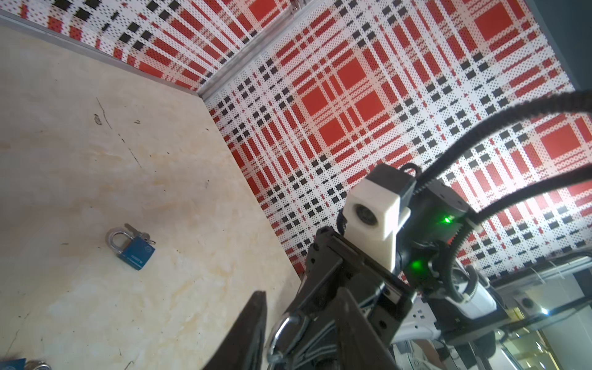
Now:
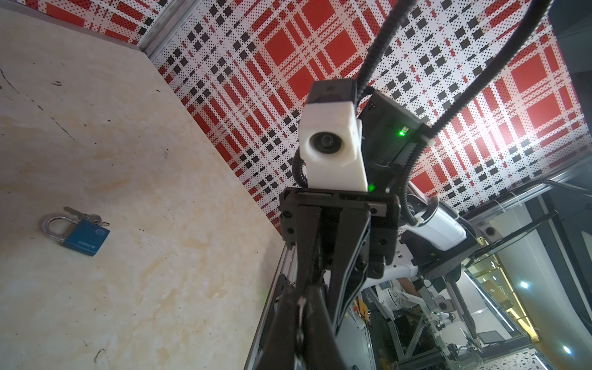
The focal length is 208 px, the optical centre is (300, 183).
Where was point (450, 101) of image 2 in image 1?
[477, 160]
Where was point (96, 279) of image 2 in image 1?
[137, 292]
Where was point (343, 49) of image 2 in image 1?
[372, 107]
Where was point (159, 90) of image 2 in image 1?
[208, 129]
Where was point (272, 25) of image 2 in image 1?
[310, 83]
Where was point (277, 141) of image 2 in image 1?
[304, 181]
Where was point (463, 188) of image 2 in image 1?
[494, 250]
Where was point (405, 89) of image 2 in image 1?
[430, 145]
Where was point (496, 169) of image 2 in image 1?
[530, 234]
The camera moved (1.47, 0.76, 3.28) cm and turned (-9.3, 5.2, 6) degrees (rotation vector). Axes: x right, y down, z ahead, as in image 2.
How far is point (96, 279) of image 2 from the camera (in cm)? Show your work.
Match in image 1: (137, 292)
Lens distortion: small, but non-square pixels can throw off triangulation
Depth ≈ 27.0 cm
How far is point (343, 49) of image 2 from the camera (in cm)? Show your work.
Match in image 1: (372, 107)
Lens distortion: small, but non-square pixels can throw off triangulation
Depth ≈ 60.9 cm
